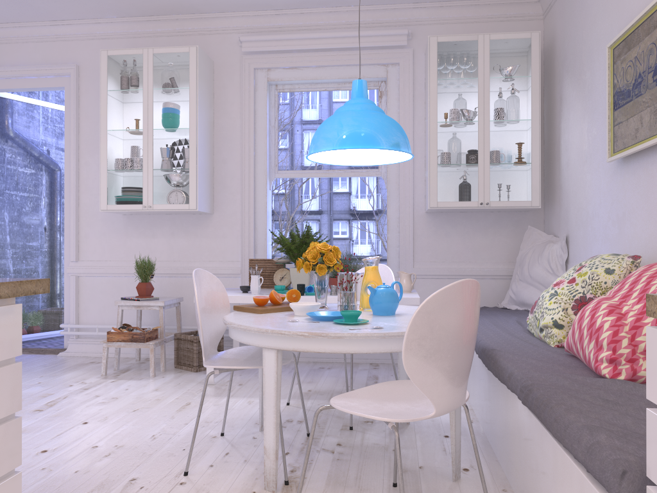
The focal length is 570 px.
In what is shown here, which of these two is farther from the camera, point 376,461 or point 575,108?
point 575,108

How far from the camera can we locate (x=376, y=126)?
2.76 meters

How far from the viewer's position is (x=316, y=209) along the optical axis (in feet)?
26.8

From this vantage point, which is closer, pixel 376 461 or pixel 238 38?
pixel 376 461

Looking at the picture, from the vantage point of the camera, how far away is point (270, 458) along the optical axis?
218cm

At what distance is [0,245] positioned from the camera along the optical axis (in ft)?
17.9

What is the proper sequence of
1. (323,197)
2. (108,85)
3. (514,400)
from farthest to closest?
1. (323,197)
2. (108,85)
3. (514,400)

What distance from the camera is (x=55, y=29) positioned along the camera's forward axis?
5.04 m

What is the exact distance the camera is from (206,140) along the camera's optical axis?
4.72 m

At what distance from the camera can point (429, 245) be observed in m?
4.68

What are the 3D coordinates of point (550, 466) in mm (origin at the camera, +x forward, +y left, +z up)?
(1673, -652, -646)

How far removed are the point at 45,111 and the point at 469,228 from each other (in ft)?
14.5

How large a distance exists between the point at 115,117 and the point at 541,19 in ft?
11.5

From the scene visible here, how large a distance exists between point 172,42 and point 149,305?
2300mm

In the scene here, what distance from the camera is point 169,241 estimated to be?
194 inches

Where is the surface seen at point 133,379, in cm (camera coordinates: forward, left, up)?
(407, 140, -95)

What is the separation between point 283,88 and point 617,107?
2.85 m

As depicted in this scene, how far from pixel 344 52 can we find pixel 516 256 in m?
2.20

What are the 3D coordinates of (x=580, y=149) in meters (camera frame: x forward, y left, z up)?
(3.68, -1.63, 0.63)

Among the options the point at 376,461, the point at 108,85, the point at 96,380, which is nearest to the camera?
the point at 376,461

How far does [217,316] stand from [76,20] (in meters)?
3.61

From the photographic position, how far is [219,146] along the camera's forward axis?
489 centimetres
